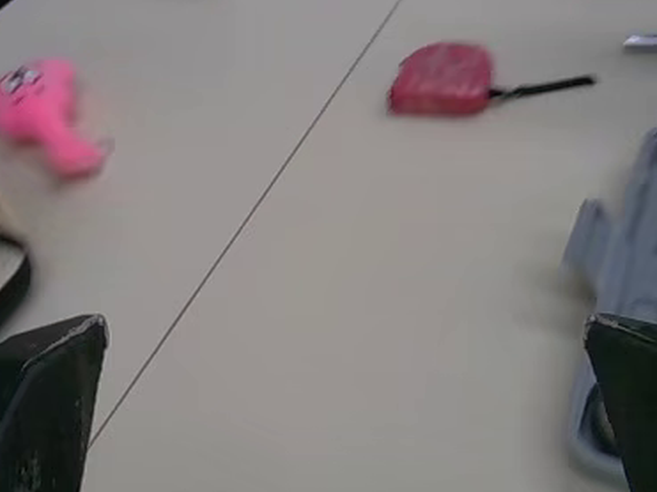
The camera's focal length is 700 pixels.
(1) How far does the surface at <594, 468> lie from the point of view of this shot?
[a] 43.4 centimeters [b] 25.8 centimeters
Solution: [b]
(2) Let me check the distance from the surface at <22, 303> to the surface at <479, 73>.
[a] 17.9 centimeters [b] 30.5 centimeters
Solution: [b]
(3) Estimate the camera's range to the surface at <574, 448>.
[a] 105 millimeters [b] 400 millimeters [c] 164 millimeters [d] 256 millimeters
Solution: [d]
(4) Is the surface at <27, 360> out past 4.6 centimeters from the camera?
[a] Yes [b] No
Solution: [a]
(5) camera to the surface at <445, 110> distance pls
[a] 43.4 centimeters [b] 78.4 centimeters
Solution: [a]
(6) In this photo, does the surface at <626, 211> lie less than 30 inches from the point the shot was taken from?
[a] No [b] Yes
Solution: [b]
